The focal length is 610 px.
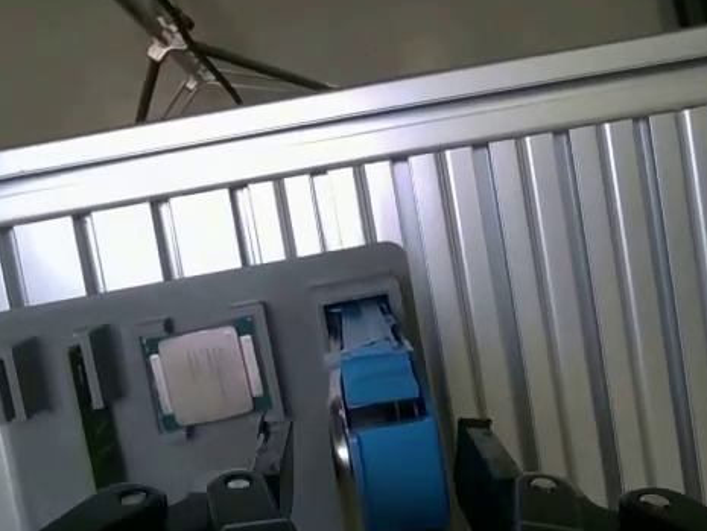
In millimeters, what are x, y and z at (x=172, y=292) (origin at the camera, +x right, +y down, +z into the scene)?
(-86, 13, 282)

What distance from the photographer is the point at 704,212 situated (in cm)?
30.1

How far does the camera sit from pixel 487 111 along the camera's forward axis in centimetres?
29.4

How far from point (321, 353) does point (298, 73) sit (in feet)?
2.813

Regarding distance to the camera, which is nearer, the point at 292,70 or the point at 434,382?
the point at 434,382

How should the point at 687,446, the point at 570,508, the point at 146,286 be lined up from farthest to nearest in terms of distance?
the point at 687,446
the point at 146,286
the point at 570,508

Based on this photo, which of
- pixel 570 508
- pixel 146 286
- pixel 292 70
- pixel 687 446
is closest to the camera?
pixel 570 508

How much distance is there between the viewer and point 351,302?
258 millimetres

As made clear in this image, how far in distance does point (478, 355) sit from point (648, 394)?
3.44 inches

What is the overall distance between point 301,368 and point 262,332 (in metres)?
0.027

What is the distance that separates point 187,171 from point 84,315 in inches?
3.32

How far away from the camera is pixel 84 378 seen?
262 mm

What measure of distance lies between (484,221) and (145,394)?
7.21 inches

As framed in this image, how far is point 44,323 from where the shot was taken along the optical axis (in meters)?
0.278

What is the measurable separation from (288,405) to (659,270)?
0.194m

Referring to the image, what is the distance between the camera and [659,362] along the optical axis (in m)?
0.302

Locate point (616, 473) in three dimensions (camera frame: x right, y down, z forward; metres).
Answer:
(0.131, 0.104, 0.304)

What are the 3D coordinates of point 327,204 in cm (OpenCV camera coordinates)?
(-1.3, -2.9, 29.2)

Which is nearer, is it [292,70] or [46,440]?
[46,440]

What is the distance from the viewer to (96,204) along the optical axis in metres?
0.286

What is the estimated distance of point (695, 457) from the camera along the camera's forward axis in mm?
305

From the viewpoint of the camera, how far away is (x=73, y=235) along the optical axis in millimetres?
286

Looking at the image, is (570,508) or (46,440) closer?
(570,508)
